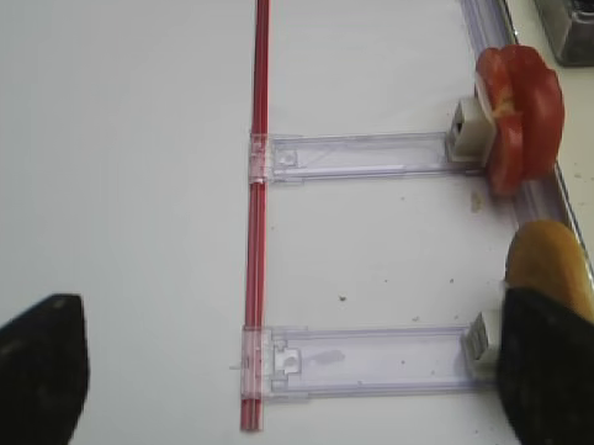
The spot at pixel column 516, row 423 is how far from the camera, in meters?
0.100 m
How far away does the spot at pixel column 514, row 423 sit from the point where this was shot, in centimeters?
10.1 cm
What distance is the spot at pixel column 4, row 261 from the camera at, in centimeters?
38.1 cm
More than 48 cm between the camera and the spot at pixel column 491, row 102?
nope
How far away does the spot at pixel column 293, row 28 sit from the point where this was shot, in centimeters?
47.5 cm
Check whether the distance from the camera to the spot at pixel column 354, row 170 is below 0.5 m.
yep
